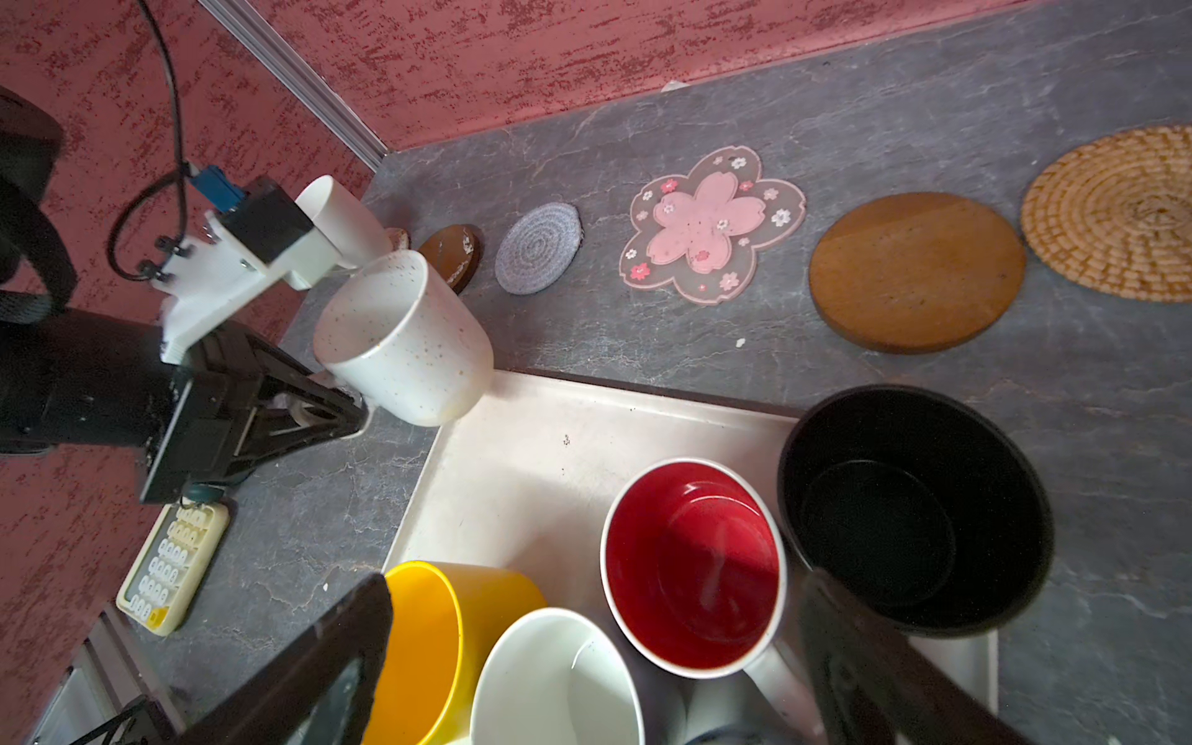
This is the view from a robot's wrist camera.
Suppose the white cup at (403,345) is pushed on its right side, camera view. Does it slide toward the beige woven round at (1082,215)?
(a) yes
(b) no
b
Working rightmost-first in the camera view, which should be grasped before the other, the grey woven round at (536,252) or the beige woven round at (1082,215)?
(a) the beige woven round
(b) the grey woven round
a
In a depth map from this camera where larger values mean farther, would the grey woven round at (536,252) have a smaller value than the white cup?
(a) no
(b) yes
a
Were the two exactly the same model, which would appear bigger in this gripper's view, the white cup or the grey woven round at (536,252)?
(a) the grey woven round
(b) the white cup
b
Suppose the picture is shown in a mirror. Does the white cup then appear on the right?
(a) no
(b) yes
b
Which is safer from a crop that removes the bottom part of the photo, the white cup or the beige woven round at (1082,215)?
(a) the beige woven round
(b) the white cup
a
